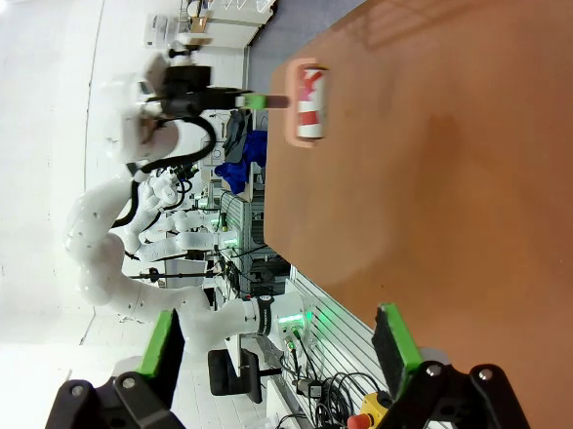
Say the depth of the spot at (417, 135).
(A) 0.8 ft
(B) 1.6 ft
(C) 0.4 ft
B
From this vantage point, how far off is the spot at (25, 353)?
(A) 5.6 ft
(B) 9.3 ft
B
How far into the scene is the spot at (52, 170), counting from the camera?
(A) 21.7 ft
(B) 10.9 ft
B
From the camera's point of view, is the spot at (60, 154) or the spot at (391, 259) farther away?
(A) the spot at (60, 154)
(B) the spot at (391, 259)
A
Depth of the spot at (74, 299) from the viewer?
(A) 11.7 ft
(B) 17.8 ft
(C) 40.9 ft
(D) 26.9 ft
A
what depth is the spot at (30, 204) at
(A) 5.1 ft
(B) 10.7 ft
B
